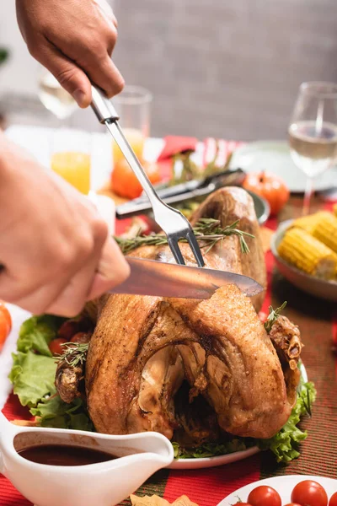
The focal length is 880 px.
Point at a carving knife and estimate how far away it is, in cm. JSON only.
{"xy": [180, 280], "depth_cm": 102.3}
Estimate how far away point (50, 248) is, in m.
0.838
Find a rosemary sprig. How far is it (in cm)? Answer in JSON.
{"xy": [200, 229], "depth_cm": 128.3}
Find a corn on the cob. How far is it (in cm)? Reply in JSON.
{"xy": [309, 221], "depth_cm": 155.2}
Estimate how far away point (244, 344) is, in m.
1.096
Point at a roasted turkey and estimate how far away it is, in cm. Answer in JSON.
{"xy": [190, 349], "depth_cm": 112.7}
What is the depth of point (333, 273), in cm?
146.7
